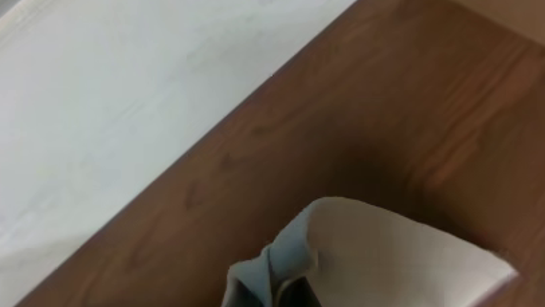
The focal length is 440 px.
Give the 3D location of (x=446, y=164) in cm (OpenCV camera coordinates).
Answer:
(23.8, 1.5, 59.7)

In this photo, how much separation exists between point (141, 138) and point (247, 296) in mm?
662

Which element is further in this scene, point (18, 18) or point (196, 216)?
point (196, 216)

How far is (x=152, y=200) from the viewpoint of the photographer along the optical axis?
30.26 inches

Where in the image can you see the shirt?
[393, 274]

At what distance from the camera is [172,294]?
2.201 ft

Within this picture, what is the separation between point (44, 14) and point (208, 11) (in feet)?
0.718

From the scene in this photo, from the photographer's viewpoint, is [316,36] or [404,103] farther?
[316,36]

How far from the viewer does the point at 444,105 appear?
2.088 feet

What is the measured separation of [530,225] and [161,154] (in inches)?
21.90

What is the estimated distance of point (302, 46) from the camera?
0.781m

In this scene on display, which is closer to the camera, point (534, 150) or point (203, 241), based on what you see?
point (534, 150)

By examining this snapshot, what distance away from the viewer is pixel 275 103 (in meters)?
0.758

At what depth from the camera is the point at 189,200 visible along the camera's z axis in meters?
0.737

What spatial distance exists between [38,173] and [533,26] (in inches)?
29.30

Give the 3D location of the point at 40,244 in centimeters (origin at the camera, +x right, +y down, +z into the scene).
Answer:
(-38.7, 15.2, 72.4)

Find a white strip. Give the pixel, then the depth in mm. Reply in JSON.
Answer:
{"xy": [113, 81], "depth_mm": 614}

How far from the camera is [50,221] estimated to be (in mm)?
706

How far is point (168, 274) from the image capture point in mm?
690
